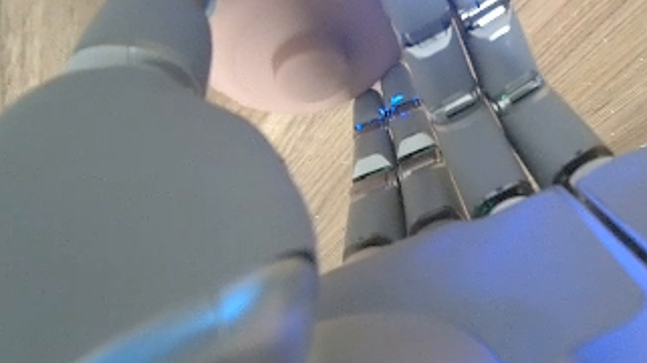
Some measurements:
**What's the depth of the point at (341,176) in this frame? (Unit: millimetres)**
About 296 millimetres

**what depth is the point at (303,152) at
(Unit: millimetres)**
About 259 millimetres

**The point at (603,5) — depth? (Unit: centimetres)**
About 18.8 centimetres

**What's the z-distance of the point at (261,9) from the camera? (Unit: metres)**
About 0.135 metres

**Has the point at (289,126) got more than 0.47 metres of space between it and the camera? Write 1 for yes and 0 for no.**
0

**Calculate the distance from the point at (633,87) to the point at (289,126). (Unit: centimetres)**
About 22.8 centimetres

